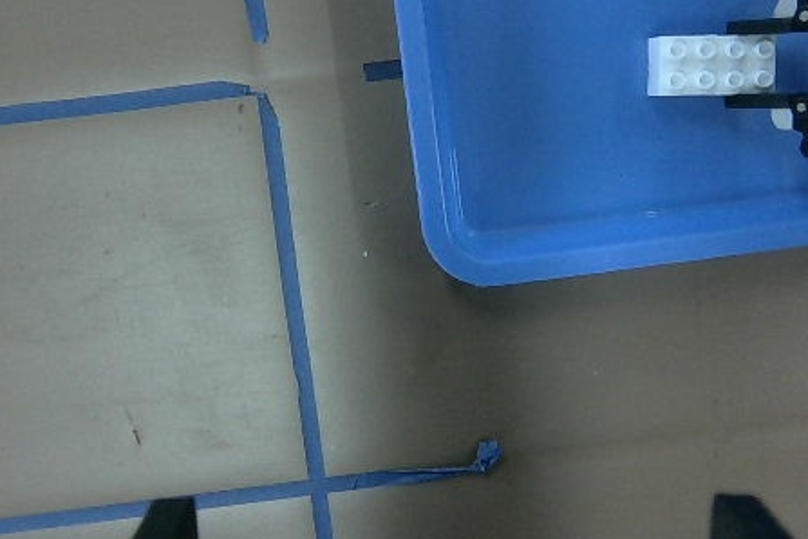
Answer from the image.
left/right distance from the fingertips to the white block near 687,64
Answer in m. About 0.144m right, I think.
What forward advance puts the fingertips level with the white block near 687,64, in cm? 30.7cm or so.
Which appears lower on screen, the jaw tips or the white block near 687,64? The jaw tips are lower in the image.
